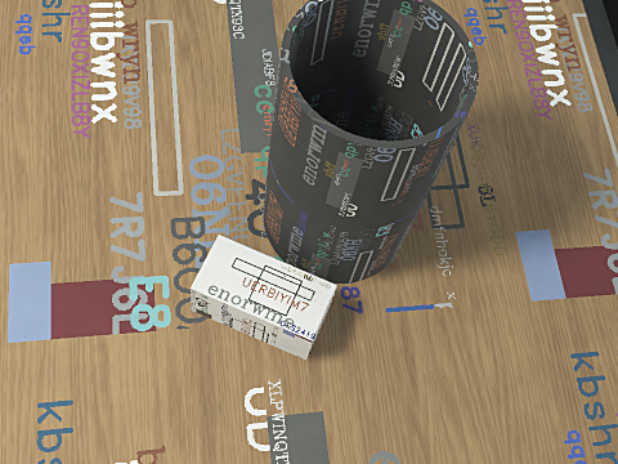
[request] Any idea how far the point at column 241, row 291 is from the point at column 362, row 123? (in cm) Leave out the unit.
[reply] 14.0
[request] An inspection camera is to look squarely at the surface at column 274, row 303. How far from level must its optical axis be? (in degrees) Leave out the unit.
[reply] 90
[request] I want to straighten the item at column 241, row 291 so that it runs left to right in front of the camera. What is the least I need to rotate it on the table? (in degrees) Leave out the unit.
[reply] 23
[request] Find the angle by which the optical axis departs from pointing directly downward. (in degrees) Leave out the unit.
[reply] 26
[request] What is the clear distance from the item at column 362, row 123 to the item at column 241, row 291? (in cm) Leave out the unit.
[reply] 1.3
